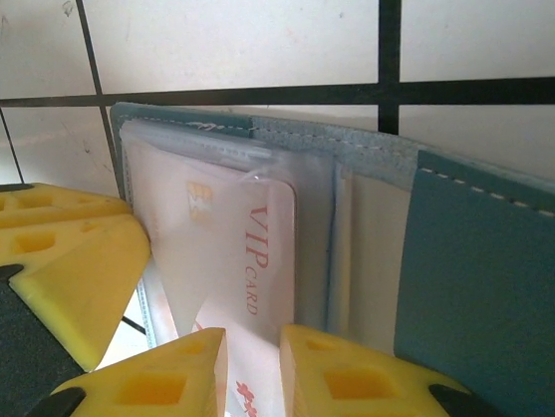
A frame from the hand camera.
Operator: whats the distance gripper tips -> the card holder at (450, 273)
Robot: 4.8 cm.
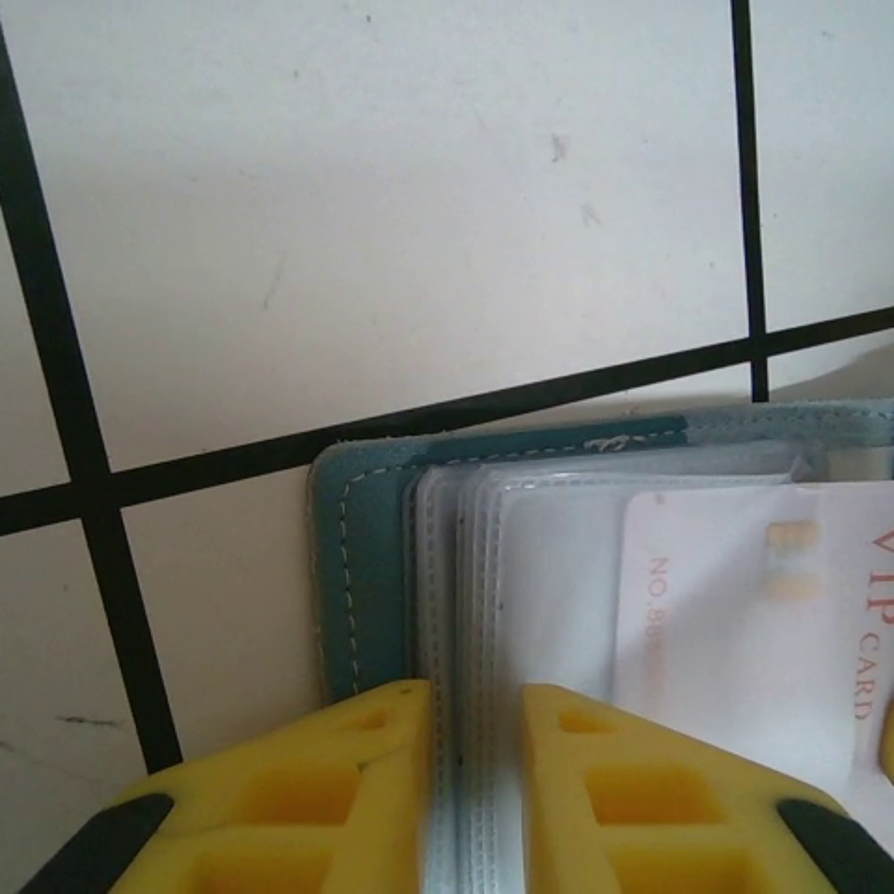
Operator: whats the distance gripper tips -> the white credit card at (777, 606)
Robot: 4.7 cm.
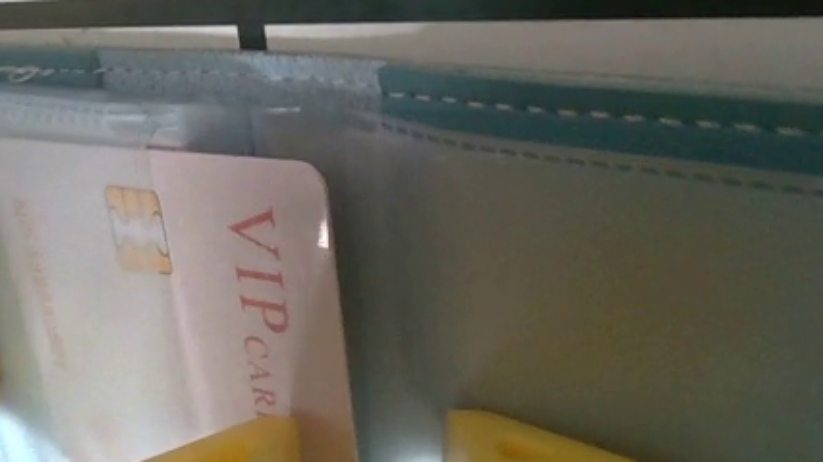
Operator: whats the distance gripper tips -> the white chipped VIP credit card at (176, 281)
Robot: 3.2 cm.
